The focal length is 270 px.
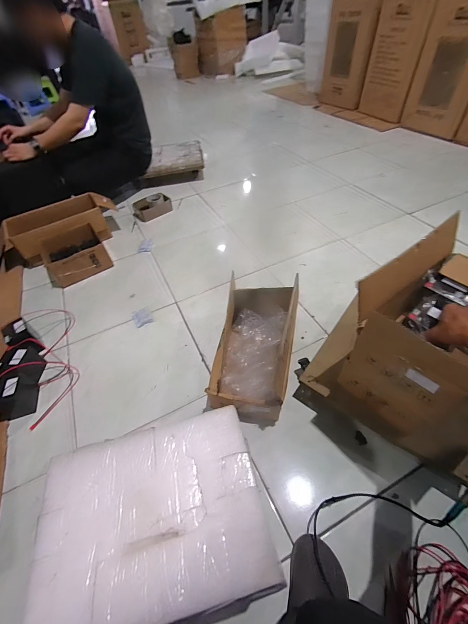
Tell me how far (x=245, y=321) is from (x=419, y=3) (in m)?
2.316

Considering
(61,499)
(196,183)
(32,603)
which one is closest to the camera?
(32,603)

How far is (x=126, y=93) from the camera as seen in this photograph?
1346 mm

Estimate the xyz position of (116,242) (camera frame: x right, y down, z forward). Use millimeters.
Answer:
(-570, -336, 1334)

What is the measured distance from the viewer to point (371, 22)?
188.4cm

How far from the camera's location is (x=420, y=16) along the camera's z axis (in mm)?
1648

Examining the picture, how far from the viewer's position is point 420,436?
601mm

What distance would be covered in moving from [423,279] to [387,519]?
528 millimetres

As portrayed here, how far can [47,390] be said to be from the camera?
2.757ft

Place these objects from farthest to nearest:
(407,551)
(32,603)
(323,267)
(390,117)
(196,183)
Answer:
1. (390,117)
2. (196,183)
3. (323,267)
4. (407,551)
5. (32,603)

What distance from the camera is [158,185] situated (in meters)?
1.669

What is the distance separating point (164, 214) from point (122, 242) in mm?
278

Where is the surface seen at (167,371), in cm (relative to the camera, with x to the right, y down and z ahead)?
(-20.8, 18.6, 85.6)

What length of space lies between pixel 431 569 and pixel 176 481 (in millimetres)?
553

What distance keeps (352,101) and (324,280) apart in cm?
206.0

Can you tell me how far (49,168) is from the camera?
133.7cm

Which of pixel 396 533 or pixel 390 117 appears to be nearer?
pixel 396 533

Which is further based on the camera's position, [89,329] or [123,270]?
[123,270]

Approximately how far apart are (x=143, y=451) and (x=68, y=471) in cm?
10.8

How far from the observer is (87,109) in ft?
4.151

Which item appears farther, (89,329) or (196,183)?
(196,183)

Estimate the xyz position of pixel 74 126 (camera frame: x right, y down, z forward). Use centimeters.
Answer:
(-73.9, -85.7, 126.9)

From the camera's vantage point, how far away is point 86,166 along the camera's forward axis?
141.5 centimetres
